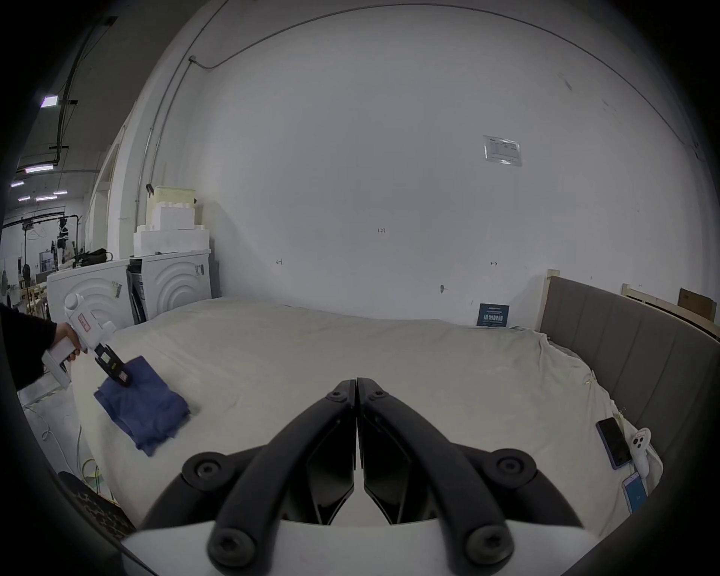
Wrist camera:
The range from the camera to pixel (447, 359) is 0.67 metres.
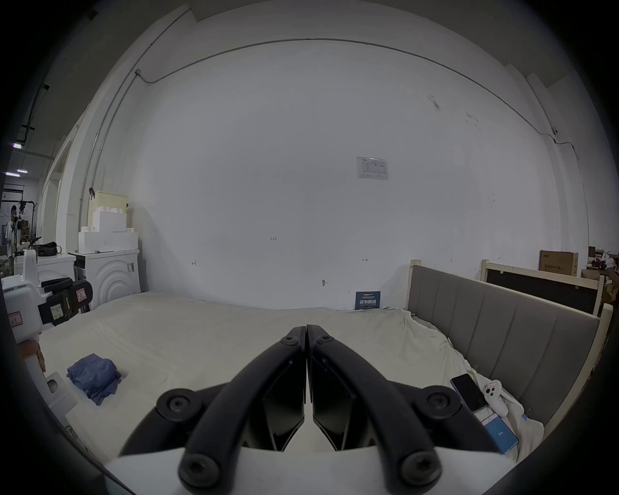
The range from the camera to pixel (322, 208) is 1.17 metres.
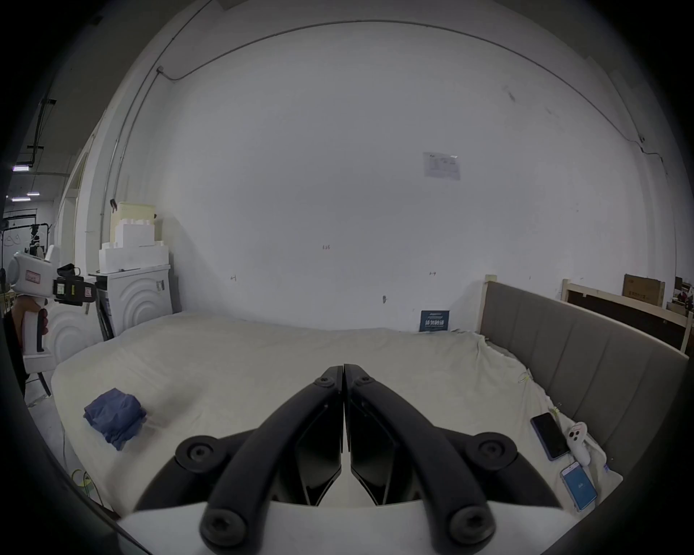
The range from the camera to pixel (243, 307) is 1.25 metres.
